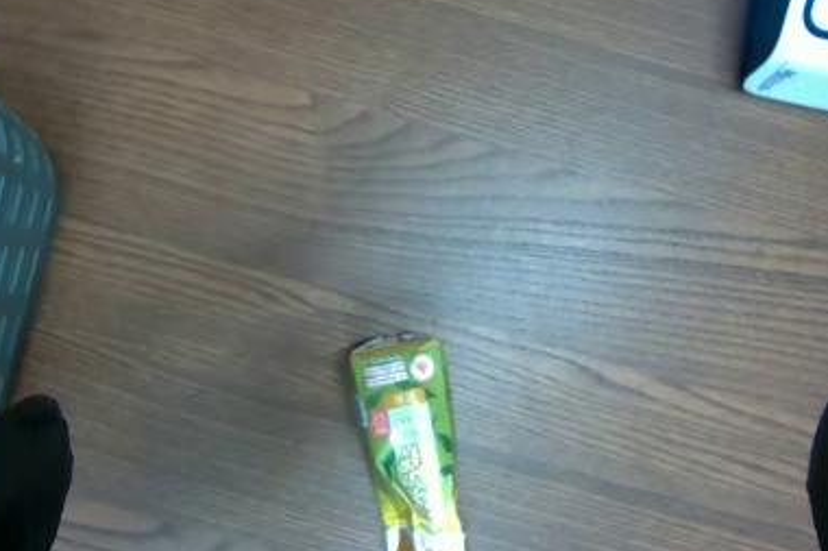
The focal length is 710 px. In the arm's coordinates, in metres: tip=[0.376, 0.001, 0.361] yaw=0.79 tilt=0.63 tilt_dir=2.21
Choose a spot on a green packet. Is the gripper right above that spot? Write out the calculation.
Green packet: at (397, 360)
Where the gripper would land: (364, 335)
Error right in the picture ≈ 0.020 m
Error up in the picture ≈ -0.013 m
Picture right, in the arm's axes = (cos(yaw), sin(yaw)) = (cos(0.79), sin(0.79)) = (0.704, 0.710)
Picture up, in the arm's axes = (-sin(yaw), cos(yaw)) = (-0.710, 0.704)
Move = error right * picture right + error up * picture up = 0.020 * (0.704, 0.710) + (-0.013) * (-0.710, 0.704) = (0.023, 0.005) m
Target = tip + move = (0.376, 0.001) + (0.023, 0.005) = (0.399, 0.006) m
Distance to move = sqrt(0.023^2 + 0.005^2) = 0.024 m
Lined up (within 0.02 m)? 0.024 >= 0.02, so no
